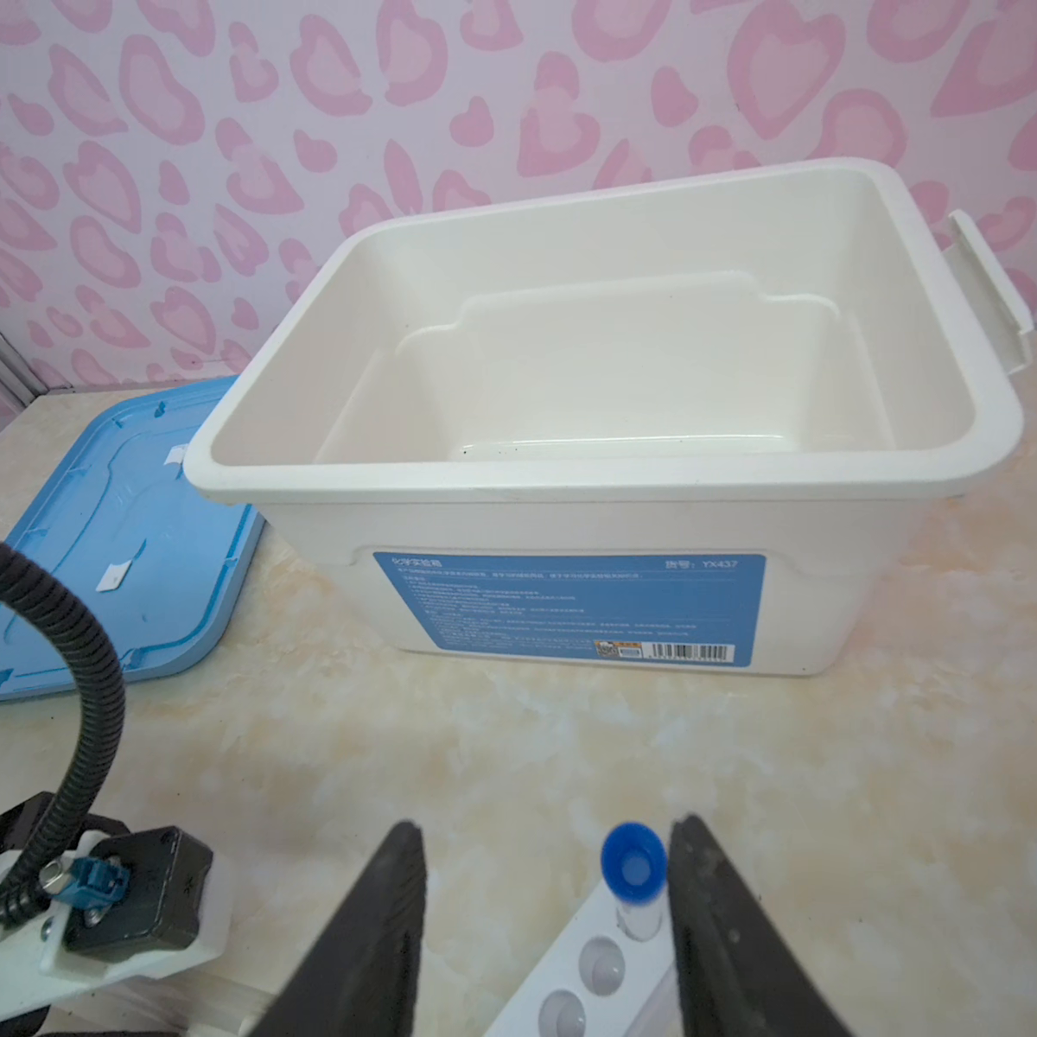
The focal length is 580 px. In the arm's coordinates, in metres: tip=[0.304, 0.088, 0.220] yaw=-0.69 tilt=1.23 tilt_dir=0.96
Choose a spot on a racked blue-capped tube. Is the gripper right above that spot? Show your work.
Racked blue-capped tube: pixel (633, 867)
Going straight down, the gripper lands at: (628, 990)
Gap right in the picture ≈ 0.012 m
Gap up in the picture ≈ 0.010 m
Picture right, in the arm's axes = (cos(yaw), sin(yaw)) = (cos(-0.69), sin(-0.69)) = (0.771, -0.637)
Picture up, in the arm's axes = (-sin(yaw), cos(yaw)) = (0.637, 0.771)
Move = gap right × picture right + gap up × picture up = 0.012 × (0.771, -0.637) + 0.010 × (0.637, 0.771) = (0.016, 0.000) m
New position = tip + move = (0.304, 0.088) + (0.016, 0.000) = (0.320, 0.088) m
Distance to move = √(0.016² + 0.000²) = 0.016 m
Lined up (within 0.02 m)? 0.016 < 0.02, so yes
